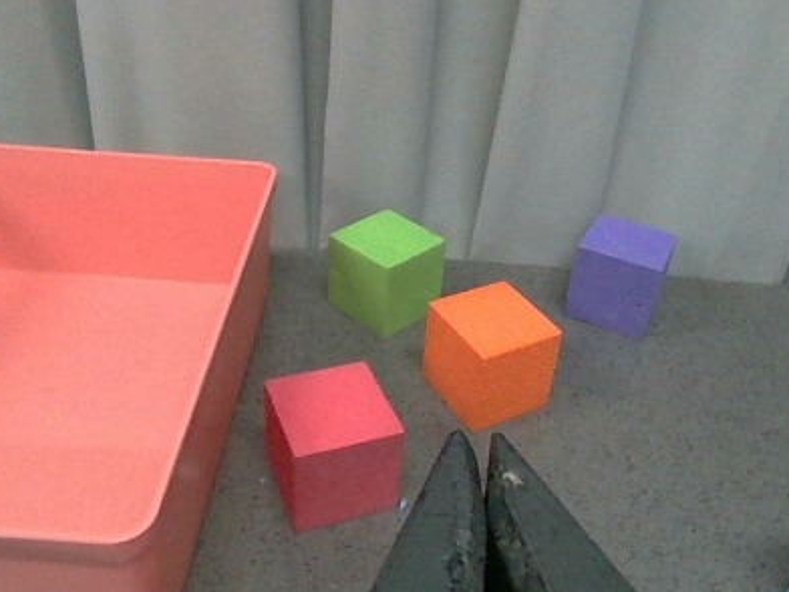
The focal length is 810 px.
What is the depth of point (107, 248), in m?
0.60
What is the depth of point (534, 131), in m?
0.60
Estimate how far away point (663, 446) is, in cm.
50.6
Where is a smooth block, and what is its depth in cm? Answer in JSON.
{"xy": [337, 435], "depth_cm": 40.9}
